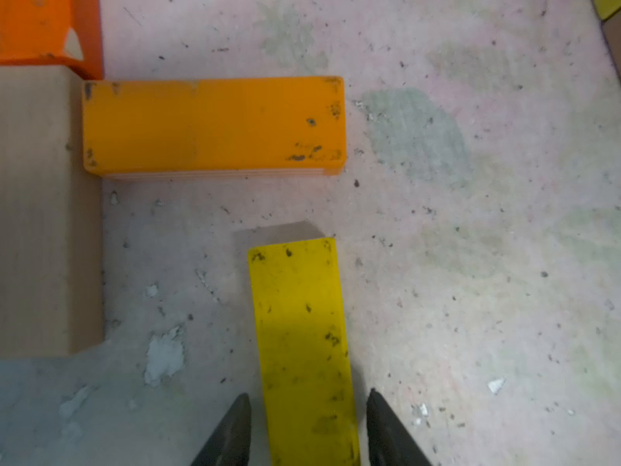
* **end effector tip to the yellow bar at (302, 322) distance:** 3cm.
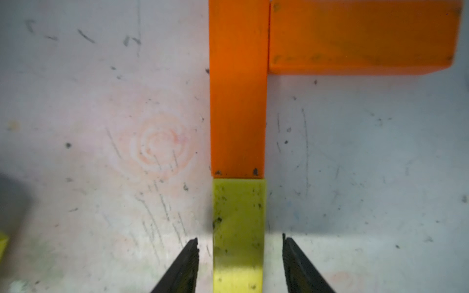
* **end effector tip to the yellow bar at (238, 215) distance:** 2cm.
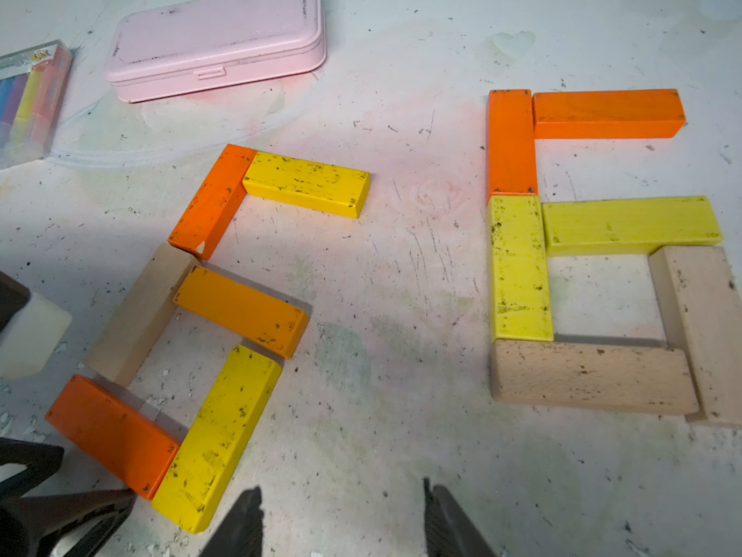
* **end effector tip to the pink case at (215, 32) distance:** 36cm.
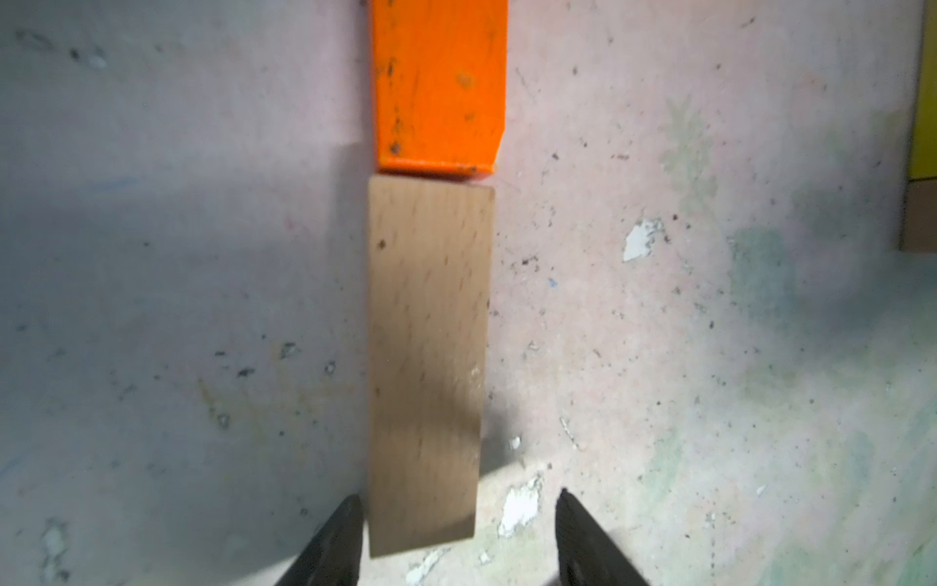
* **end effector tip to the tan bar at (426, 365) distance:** 4cm.
